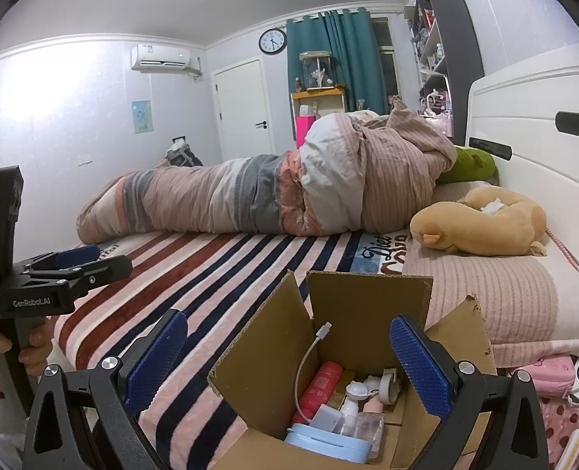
Which is more close to camera, the point at x=234, y=311 or the red tube located at x=320, y=385? Use a full sentence. Looking at the point at x=234, y=311 and the red tube located at x=320, y=385, the camera sits closer to the red tube located at x=320, y=385.
Verify: the open cardboard box located at x=350, y=314 has smaller depth from the camera than the light blue case located at x=326, y=441. No
camera to the striped blanket located at x=216, y=283 longer than camera to the point at x=242, y=230? No
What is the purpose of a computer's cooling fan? A cooling fan moves air through the computer to carry heat away from its components.
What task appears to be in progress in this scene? The grippers appear to be handling items in an open cardboard box, either packing or unpacking them.
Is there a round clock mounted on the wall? Yes, a round clock is mounted on the wall.
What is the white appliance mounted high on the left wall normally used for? It is an air conditioner, which is normally used to cool or condition the air in a room.
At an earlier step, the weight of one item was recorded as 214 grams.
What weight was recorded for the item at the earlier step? The recorded weight was 214 grams.
